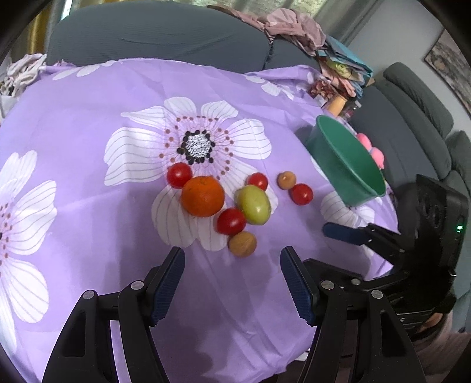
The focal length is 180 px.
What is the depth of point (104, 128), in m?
0.165
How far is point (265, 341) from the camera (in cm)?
11.4
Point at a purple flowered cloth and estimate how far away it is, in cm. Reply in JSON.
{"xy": [90, 213], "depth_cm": 12.2}
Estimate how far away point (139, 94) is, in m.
0.231
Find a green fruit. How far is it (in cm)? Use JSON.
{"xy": [252, 202], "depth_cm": 18.4}
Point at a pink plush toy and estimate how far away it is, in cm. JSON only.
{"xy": [376, 154], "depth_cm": 54.1}
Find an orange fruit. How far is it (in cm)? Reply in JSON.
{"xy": [202, 198], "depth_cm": 16.3}
